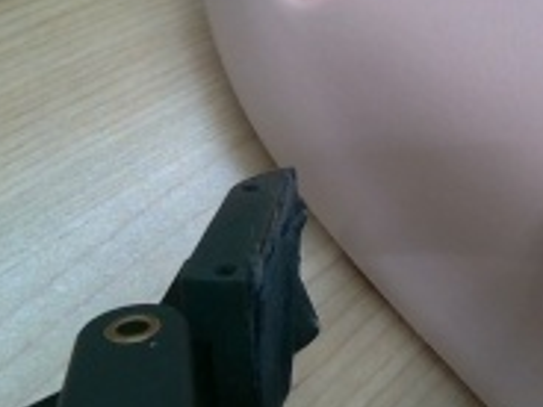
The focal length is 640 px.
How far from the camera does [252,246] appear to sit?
3.26 inches

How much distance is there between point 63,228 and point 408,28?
8.7cm

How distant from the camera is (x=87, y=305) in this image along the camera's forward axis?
0.15 metres

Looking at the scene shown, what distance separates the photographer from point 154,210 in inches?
6.14

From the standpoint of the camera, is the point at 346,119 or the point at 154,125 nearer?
the point at 346,119

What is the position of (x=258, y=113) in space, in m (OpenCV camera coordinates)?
(-0.003, -0.022, 0.156)

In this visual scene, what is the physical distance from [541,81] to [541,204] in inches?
0.97

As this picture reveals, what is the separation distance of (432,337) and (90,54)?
10.8 centimetres

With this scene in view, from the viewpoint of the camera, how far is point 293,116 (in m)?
0.15

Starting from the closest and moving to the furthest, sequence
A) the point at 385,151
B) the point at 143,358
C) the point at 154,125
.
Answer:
the point at 143,358 → the point at 385,151 → the point at 154,125

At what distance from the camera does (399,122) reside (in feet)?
0.42

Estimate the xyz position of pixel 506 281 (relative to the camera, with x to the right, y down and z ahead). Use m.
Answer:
(0.043, 0.015, 0.114)

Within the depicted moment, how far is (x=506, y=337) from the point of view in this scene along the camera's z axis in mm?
127

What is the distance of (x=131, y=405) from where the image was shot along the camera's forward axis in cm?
6.3

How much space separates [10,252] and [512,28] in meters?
0.11

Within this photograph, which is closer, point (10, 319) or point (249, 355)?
point (249, 355)

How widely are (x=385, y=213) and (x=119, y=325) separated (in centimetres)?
7.7

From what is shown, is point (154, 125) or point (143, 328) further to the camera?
point (154, 125)

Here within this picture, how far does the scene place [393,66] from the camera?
0.13 metres

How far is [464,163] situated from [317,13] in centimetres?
4.6

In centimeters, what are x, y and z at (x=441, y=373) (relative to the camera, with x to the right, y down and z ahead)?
(4.3, 4.3, 15.6)

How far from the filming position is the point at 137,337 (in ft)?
0.24

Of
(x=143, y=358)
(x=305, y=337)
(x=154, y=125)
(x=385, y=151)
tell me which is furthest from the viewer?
(x=154, y=125)
